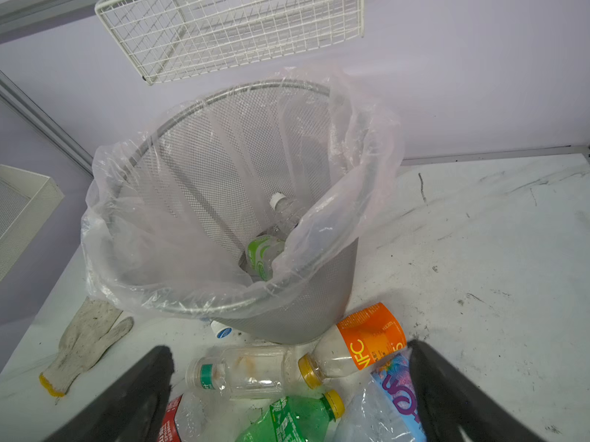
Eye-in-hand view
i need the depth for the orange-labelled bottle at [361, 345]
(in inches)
13.1
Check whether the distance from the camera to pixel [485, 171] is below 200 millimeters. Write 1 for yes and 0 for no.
0
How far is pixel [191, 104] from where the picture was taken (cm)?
30.1
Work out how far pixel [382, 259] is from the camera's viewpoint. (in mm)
446
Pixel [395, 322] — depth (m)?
0.339
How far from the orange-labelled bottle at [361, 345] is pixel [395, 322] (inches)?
2.1
